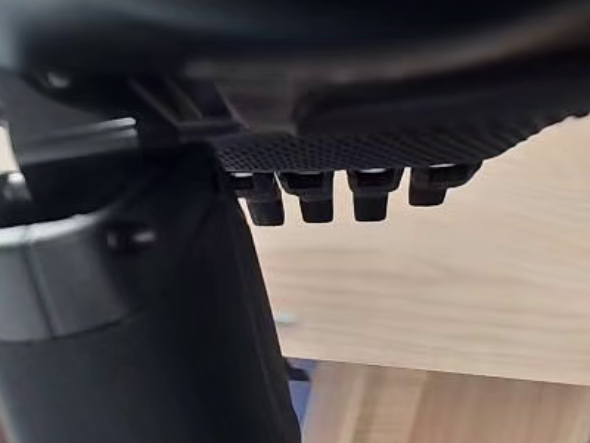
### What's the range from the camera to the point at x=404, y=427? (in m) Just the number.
0.943

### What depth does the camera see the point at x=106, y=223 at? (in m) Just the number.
0.053

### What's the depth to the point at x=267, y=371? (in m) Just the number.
0.070

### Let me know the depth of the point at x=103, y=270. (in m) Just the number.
0.053

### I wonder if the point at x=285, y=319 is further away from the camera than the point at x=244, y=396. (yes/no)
yes

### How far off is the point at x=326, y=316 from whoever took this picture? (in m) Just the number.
0.452

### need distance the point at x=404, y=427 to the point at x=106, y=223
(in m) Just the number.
1.039

